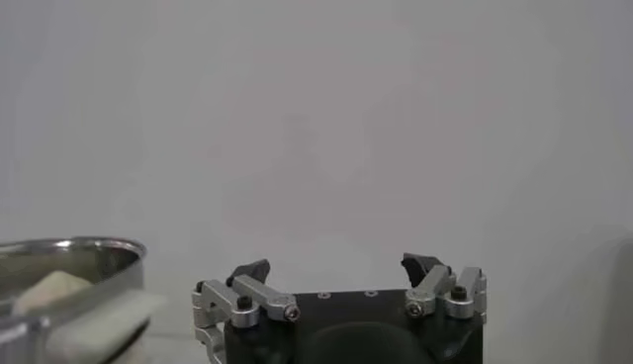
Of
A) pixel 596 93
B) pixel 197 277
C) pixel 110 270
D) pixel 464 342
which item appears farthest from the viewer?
pixel 197 277

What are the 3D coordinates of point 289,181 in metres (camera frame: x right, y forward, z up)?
(-0.049, 0.521, 0.007)

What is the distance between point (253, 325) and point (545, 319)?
0.53 meters

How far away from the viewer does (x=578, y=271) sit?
0.48 m

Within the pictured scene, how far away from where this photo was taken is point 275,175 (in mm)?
523

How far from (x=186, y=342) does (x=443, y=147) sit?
0.54 m

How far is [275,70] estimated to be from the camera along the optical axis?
0.51 metres

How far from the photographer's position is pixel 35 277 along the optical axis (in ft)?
1.37

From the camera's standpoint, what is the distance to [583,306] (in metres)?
0.49

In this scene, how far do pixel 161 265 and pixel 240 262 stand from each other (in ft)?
0.48

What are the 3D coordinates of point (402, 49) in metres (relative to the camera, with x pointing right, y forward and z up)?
(0.119, 0.476, 0.198)

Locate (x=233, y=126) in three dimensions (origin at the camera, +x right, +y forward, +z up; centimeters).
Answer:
(-13.8, 52.4, 9.5)

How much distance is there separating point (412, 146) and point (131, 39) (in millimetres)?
492

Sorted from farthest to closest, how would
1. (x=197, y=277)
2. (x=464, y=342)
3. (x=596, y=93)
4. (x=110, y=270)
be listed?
(x=197, y=277), (x=596, y=93), (x=110, y=270), (x=464, y=342)

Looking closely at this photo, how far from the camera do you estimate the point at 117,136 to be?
558 millimetres

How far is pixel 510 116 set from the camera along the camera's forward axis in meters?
0.47

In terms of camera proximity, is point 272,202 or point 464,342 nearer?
point 464,342

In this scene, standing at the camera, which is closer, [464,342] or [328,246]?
[464,342]

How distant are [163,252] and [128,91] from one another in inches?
11.02

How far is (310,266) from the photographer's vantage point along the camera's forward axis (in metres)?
0.53

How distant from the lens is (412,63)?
0.48 metres

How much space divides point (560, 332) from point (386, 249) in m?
0.29
